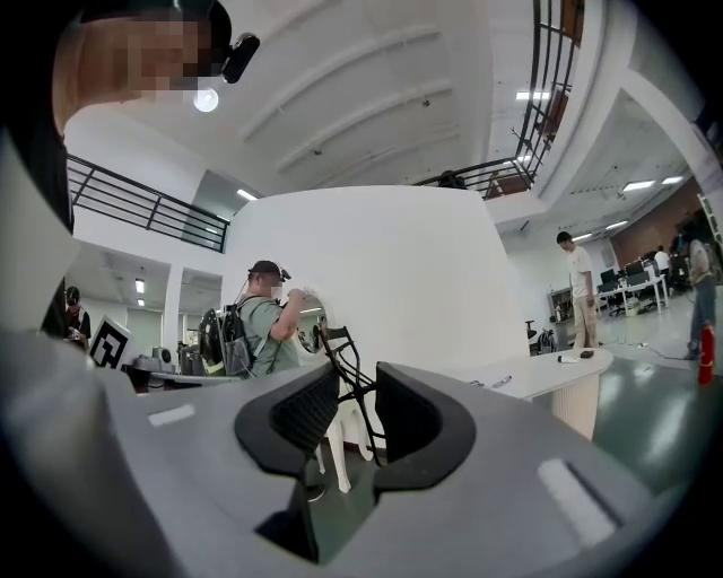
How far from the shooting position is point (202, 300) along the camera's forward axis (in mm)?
4202

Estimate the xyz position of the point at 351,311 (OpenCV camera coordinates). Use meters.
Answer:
(-0.081, 0.218, 1.455)

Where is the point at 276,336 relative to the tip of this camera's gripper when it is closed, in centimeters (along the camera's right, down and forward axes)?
(-44.7, 22.1, 73.0)

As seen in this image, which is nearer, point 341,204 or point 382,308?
point 382,308

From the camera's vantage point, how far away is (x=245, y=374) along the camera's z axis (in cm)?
76.8

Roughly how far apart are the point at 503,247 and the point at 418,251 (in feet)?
2.09

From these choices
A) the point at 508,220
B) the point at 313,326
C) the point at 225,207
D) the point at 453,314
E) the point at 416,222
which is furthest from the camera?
the point at 225,207

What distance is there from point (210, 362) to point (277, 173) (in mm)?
6248

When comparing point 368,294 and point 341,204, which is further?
point 341,204

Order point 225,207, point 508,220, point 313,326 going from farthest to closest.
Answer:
point 225,207 → point 508,220 → point 313,326

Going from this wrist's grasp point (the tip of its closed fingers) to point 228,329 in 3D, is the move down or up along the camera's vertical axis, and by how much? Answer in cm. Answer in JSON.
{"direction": "down", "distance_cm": 19.0}

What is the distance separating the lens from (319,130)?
3691 millimetres

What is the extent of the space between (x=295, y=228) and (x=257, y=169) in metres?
4.29

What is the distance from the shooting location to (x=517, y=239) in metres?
3.30

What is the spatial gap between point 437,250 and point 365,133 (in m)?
4.90

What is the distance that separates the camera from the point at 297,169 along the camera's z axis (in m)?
4.84

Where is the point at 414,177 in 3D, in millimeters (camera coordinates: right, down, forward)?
(1958, -4018, 5589)

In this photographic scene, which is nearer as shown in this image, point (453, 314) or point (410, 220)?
point (453, 314)

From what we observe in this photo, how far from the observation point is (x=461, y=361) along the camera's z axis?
1.02 metres

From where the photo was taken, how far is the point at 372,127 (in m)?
3.71

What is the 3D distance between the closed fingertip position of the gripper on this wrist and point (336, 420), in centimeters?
114.8

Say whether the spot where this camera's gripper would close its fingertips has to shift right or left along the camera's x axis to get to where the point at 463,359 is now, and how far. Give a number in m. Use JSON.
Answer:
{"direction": "right", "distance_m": 0.707}

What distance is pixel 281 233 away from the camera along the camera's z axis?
211.3cm

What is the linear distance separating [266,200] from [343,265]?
2.18 meters

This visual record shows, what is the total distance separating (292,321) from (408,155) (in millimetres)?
6114

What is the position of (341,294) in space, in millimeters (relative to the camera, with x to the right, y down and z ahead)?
(-177, 76, 1530)

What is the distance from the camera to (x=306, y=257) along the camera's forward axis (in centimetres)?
180.6
